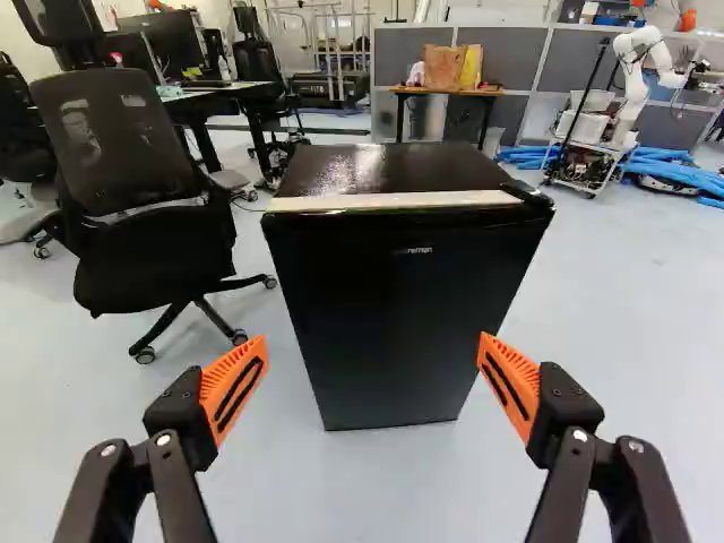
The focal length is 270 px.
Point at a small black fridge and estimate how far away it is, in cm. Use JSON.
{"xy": [390, 307], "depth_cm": 52.8}
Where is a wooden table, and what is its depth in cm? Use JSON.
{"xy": [444, 92], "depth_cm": 236.2}
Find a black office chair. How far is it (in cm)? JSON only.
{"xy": [130, 204], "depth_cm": 91.1}
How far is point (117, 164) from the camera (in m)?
0.820
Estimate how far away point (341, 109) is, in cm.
529.8
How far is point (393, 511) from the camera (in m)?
0.740
